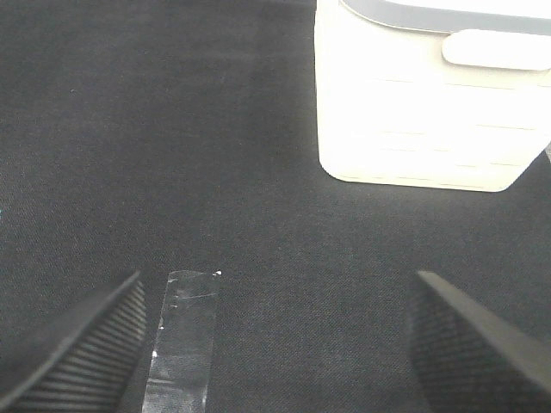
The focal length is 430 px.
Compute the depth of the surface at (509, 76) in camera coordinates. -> 35.4 cm
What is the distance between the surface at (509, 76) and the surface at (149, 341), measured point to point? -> 36.2 cm
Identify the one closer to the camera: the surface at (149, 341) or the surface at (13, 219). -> the surface at (149, 341)
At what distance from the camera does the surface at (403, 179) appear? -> 46.4 cm
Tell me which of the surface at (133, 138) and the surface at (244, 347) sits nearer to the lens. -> the surface at (244, 347)
